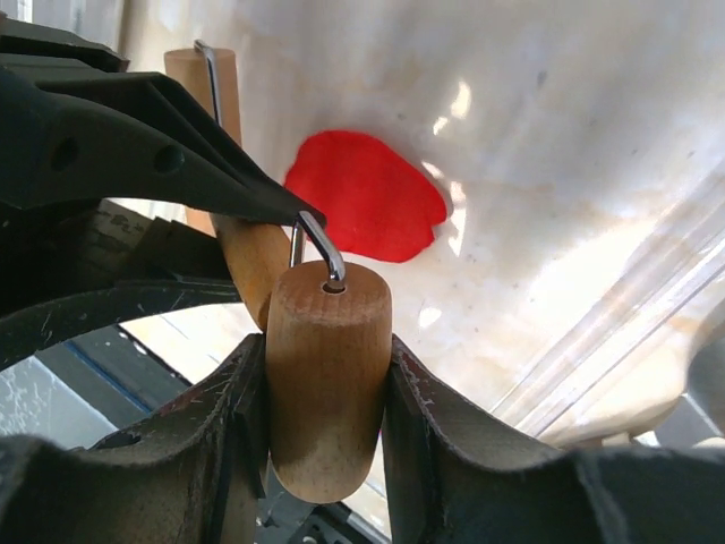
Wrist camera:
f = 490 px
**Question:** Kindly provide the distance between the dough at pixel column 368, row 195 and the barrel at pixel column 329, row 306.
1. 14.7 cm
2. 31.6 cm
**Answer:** 1.

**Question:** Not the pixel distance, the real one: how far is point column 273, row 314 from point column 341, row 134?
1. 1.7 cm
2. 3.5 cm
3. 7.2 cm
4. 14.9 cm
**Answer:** 4.

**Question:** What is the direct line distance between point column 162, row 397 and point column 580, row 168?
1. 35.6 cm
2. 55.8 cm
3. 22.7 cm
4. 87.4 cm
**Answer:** 1.

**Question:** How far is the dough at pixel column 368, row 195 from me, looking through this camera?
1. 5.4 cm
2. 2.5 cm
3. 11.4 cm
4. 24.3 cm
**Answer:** 4.

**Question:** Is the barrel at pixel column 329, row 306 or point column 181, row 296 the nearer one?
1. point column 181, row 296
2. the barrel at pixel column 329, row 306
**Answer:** 2.

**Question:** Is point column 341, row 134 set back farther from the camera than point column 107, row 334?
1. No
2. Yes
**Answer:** 1.

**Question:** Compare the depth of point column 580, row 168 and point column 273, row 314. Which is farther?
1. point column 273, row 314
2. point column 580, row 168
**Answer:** 2.

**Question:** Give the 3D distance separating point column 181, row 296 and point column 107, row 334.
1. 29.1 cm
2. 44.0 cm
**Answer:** 1.

